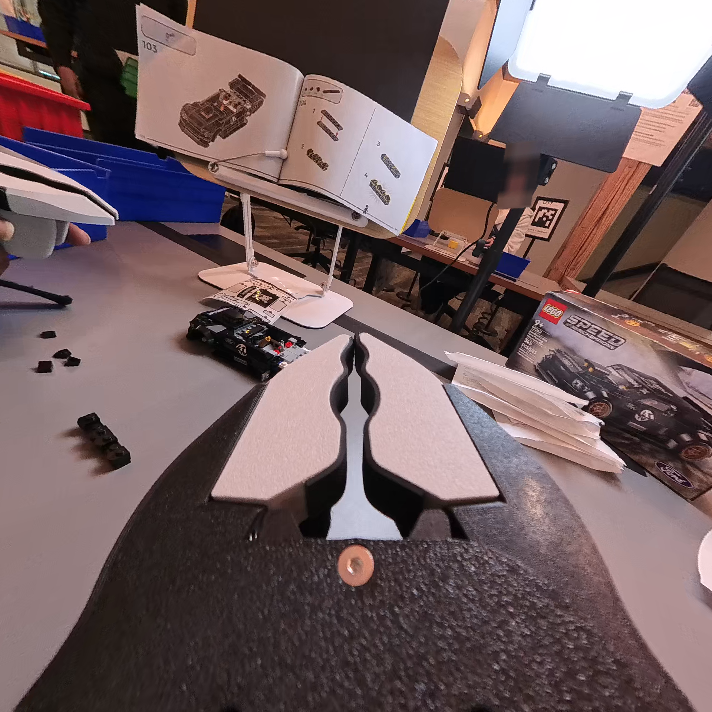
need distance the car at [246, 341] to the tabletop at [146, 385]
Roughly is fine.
~10 cm
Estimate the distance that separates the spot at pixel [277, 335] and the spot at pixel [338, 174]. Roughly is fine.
~21 cm
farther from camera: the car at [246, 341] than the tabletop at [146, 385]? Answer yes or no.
yes
